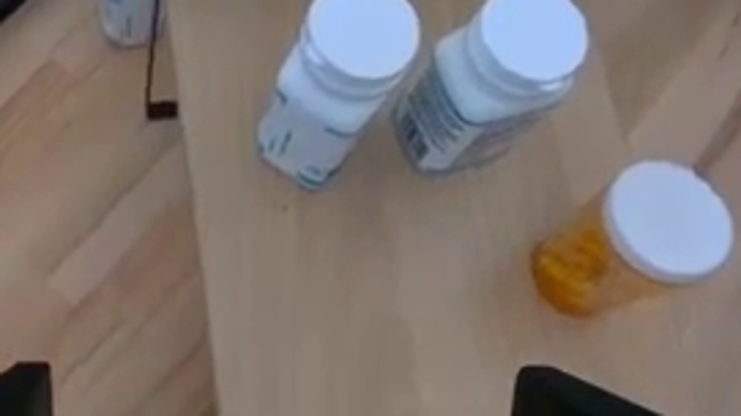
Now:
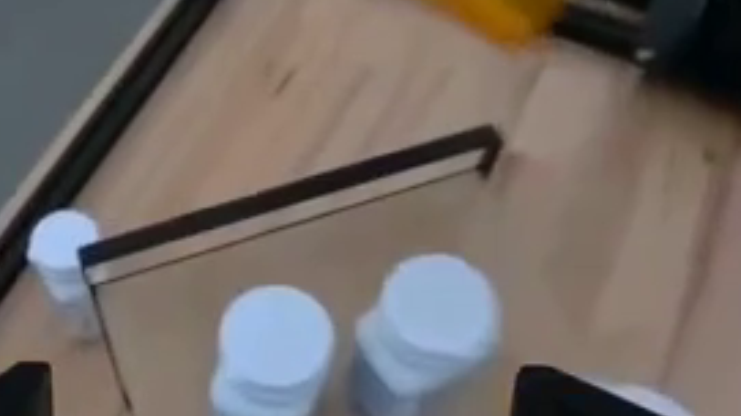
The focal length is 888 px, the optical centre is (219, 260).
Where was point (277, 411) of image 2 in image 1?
[344, 106]
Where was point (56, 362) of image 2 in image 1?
[87, 57]
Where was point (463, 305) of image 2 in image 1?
[559, 36]
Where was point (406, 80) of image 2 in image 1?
out of view
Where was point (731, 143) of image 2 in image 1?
out of view
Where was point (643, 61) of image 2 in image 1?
out of view
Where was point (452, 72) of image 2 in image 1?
out of view
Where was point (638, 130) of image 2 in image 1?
out of view
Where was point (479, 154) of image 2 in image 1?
out of view
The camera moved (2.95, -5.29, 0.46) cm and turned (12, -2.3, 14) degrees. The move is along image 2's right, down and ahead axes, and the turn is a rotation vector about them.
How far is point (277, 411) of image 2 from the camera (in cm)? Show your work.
Same point in image 1: (344, 106)
Lens distortion: small
With the camera's turn undone = (344, 106) rotated by (-12, 2.3, -14) degrees = (360, 262)
Parallax in y = 262 − 411 = -149 px
Pixels from centre = 262 − 260 = 2 px
Depth = (focal length × move down − pixels from centre × move ahead) / parallax = (888 × (-5.29) − 2 × 0.46) / (-149) = (-4697.52 − 0.92) / (-149) = -4698.44 / (-149) = 31.5 cm
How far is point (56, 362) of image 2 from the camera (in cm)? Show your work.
Same point in image 1: (87, 57)
Lens distortion: small
With the camera's turn undone = (87, 57) rotated by (-12, 2.3, -14) degrees = (104, 278)
Parallax in y = 278 − 362 = -84 px
Pixels from centre = 278 − 260 = 18 px
Depth = (focal length × move down − pixels from centre × move ahead) / parallax = (888 × (-5.29) − 18 × 0.46) / (-84) = (-4697.52 − 8.28) / (-84) = -4705.8 / (-84) = 56.0 cm
